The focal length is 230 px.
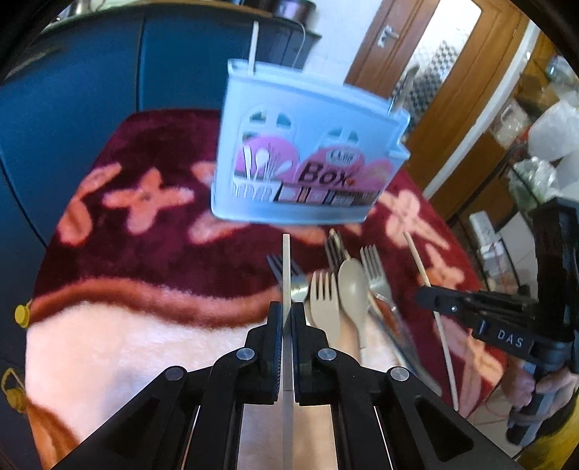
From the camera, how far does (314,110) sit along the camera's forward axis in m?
0.15

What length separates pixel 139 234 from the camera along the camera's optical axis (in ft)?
0.59

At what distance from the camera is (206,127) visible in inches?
13.00

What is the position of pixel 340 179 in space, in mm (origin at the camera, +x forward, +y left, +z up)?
(213, -48, 53)

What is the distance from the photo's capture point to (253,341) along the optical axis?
90 mm

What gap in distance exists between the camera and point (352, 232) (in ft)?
0.87

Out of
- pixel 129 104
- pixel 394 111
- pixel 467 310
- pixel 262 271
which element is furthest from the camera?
pixel 129 104

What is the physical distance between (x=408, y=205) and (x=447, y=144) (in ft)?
4.45

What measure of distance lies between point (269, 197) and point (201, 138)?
18.3cm

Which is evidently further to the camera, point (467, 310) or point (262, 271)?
point (262, 271)

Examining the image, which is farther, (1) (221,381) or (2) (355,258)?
(2) (355,258)

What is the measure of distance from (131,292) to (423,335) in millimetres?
269

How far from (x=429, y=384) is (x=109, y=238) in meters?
0.33

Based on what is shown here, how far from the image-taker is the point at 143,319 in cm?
13.2

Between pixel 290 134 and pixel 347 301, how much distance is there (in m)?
0.14

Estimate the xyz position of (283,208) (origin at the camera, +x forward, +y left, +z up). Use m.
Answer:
(0.230, 0.006, 0.026)

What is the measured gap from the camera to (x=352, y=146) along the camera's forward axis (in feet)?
0.60

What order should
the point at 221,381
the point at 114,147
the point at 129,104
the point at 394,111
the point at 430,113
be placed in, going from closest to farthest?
the point at 221,381 → the point at 394,111 → the point at 114,147 → the point at 129,104 → the point at 430,113

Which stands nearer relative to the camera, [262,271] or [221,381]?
[221,381]

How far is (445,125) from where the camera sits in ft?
3.76

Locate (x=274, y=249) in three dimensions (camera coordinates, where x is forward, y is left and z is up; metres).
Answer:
(0.212, 0.014, -0.013)

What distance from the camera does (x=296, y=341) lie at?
0.295 feet

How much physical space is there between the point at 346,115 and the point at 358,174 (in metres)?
0.07
